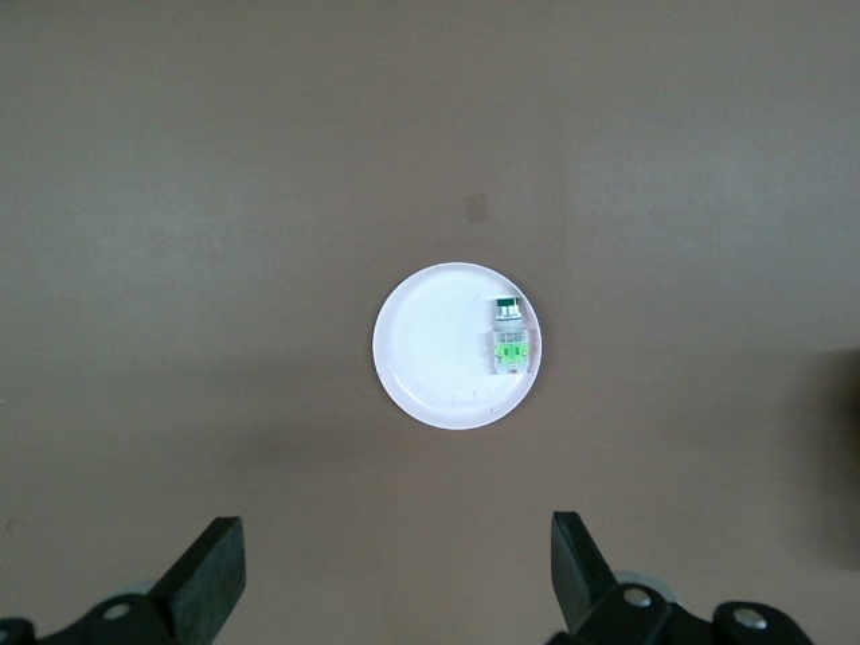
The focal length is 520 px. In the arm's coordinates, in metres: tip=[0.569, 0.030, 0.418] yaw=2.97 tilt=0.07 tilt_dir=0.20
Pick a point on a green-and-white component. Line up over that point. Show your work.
Green-and-white component: at (508, 336)
Spot straight below the gripper: (451, 340)
Offset right in the picture ≈ 0.061 m
Offset up in the picture ≈ 0.007 m
Picture right, in the arm's axes = (cos(yaw), sin(yaw)) = (cos(2.97), sin(2.97)) = (-0.985, 0.171)
Picture up, in the arm's axes = (-sin(yaw), cos(yaw)) = (-0.171, -0.985)
Move = offset right × picture right + offset up × picture up = 0.061 × (-0.985, 0.171) + 0.007 × (-0.171, -0.985) = (-0.061, 0.004) m
Target = tip + move = (0.569, 0.030) + (-0.061, 0.004) = (0.508, 0.034) m
Distance to move = √((-0.061)² + 0.004²) = 0.061 m
Lined up already (within 0.02 m)? 0.061 ≥ 0.02, so no
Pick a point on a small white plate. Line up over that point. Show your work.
Small white plate: at (437, 319)
Spot straight below the gripper: (451, 340)
Offset right in the picture ≈ -0.016 m
Offset up in the picture ≈ 0.024 m
Picture right, in the arm's axes = (cos(yaw), sin(yaw)) = (cos(2.97), sin(2.97)) = (-0.985, 0.171)
Picture up, in the arm's axes = (-sin(yaw), cos(yaw)) = (-0.171, -0.985)
Move = offset right × picture right + offset up × picture up = -0.016 × (-0.985, 0.171) + 0.024 × (-0.171, -0.985) = (0.012, -0.026) m
Target = tip + move = (0.569, 0.030) + (0.012, -0.026) = (0.581, 0.004) m
Distance to move = √(0.012² + (-0.026)²) = 0.029 m
Lined up already (within 0.02 m)? 0.029 ≥ 0.02, so no
